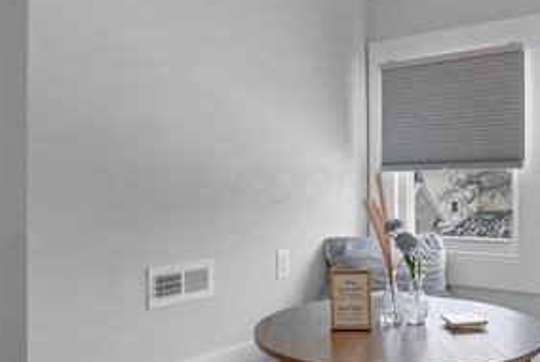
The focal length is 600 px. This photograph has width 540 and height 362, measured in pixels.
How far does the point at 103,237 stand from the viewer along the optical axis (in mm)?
2522

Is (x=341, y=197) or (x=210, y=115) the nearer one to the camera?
(x=210, y=115)

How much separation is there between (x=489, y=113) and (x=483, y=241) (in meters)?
0.72

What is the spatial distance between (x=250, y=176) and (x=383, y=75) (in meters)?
1.19

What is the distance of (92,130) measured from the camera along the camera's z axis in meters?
2.49

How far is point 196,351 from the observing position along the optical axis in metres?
2.85

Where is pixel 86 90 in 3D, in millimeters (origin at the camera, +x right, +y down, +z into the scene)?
(-698, -352, 2471)

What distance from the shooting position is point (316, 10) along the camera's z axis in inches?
135

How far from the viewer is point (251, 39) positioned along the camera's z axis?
308 cm

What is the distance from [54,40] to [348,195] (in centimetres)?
189

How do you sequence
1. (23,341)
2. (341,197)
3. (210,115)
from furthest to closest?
(341,197), (210,115), (23,341)

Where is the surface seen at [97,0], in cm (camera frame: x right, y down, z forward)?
(-66, -71, 250)

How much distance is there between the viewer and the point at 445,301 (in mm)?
2294

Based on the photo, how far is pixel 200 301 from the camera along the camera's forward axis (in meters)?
2.86

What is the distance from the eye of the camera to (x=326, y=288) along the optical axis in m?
3.43

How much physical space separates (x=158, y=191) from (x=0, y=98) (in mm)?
691

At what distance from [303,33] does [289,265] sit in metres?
1.28

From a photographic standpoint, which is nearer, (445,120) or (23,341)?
(23,341)

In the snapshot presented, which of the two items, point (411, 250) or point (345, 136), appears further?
point (345, 136)

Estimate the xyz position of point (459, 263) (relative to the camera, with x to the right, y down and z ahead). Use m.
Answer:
(1.09, 0.47, 3.31)

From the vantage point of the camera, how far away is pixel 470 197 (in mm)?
3371

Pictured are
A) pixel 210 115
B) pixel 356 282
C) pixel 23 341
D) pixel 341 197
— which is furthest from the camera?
pixel 341 197

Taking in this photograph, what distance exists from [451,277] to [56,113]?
2.22m
